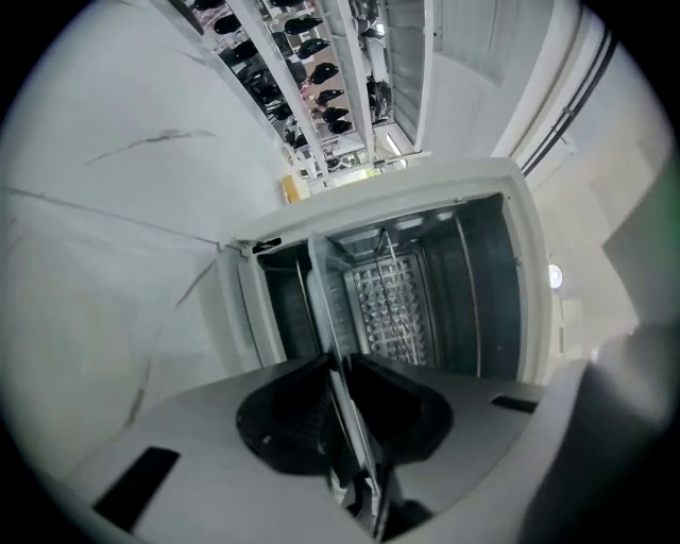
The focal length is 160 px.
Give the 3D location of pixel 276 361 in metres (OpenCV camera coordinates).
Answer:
(-0.052, 0.074, 0.122)

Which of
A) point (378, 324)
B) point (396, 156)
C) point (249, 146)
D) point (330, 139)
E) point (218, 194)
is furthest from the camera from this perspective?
point (330, 139)

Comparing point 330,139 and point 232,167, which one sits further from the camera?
point 330,139

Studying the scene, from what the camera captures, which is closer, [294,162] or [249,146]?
[249,146]

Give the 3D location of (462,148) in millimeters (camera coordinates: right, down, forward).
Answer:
(1779, -1820, 1582)

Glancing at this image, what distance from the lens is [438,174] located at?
0.301ft

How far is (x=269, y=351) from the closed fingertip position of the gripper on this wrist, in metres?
0.066

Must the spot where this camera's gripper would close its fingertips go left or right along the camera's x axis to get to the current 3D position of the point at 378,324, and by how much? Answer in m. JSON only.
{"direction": "right", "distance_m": 0.083}

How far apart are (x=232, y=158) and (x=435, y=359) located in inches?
21.03

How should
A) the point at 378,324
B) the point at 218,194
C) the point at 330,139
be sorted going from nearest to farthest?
1. the point at 218,194
2. the point at 378,324
3. the point at 330,139

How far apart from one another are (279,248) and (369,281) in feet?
0.829

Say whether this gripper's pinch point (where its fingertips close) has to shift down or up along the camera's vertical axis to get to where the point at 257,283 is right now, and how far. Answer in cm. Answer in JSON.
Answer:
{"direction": "up", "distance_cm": 4.7}

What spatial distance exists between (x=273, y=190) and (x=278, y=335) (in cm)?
24.9

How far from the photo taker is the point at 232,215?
15.1 cm

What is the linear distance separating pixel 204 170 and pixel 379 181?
0.167m

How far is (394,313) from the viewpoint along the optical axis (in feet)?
1.112

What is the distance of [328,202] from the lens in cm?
10.8

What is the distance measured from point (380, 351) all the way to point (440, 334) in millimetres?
140

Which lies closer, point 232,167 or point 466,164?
point 466,164

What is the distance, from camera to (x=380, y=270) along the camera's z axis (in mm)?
341

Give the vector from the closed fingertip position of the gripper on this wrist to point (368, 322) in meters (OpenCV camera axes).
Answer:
(0.059, 0.053, 0.240)

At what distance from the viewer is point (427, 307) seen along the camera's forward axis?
1.067 ft

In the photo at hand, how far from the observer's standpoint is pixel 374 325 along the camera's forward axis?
347mm

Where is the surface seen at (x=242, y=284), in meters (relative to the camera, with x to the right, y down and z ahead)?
(-0.075, 0.007, 0.115)

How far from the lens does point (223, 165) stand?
0.142 m

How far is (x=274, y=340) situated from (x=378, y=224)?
131mm

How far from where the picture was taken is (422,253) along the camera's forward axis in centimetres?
31.9
